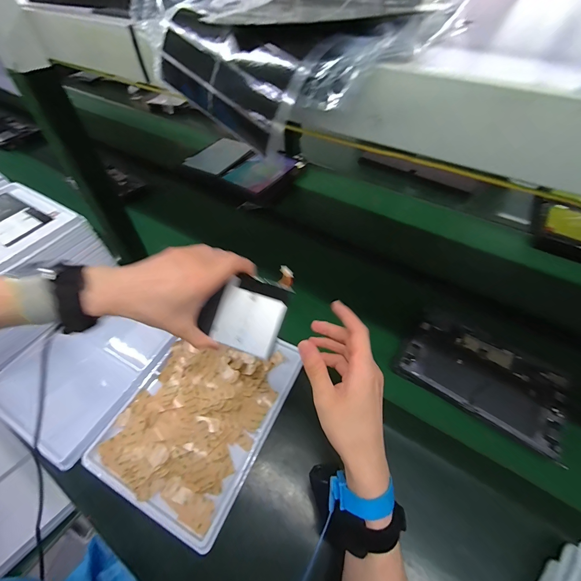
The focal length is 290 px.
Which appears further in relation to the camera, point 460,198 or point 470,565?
point 460,198

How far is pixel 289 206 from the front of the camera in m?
0.849

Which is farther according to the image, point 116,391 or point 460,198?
point 460,198

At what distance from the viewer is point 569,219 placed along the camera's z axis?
79.0 centimetres

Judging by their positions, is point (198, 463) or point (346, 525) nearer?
point (346, 525)

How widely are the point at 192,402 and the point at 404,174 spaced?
974 mm

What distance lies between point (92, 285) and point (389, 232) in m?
0.773

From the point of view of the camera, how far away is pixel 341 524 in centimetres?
29.8

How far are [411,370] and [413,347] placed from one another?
0.048m

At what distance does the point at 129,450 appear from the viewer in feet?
1.516

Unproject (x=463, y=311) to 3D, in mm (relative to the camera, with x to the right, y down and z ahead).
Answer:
(386, 47, 640)

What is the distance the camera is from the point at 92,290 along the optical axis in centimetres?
26.9

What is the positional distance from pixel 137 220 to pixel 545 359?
96.1 cm

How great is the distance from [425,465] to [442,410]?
0.239 m

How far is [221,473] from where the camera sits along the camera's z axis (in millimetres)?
438

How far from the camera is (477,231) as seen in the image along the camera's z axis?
88.1cm

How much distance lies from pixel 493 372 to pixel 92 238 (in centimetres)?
83.5

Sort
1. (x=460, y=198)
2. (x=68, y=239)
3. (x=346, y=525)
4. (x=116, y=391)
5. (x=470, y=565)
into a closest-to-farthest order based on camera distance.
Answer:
1. (x=346, y=525)
2. (x=470, y=565)
3. (x=116, y=391)
4. (x=68, y=239)
5. (x=460, y=198)

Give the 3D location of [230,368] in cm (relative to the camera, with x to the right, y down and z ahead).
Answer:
(-10.7, 14.1, 52.0)

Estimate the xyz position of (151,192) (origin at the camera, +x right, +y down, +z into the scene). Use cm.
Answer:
(-44.6, -31.6, 92.5)

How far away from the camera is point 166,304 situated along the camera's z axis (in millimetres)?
298

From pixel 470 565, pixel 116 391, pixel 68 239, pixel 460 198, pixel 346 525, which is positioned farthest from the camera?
pixel 460 198

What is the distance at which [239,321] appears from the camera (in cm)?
35.3
